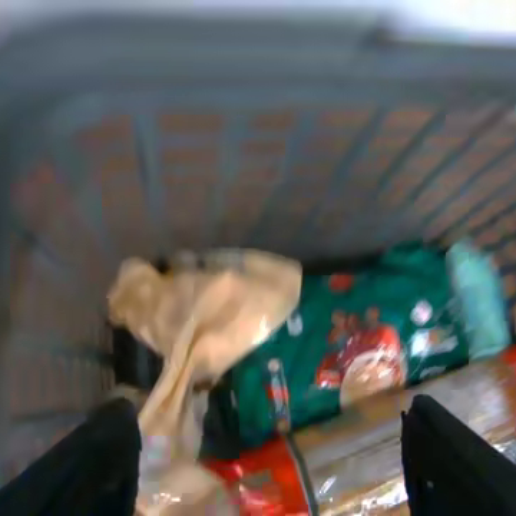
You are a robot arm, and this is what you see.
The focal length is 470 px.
Operator: In the direction the fingers point, how far is the green packet at pixel (369, 337) ahead of the jaws, in mm? A rough figure will do. Digits only.
Robot: 198
Operator: State the lateral offset of the green packet at pixel (369, 337) with respect to the gripper tips. [mm] A rough figure will do. Digits only. Count right as positive.
Robot: 58
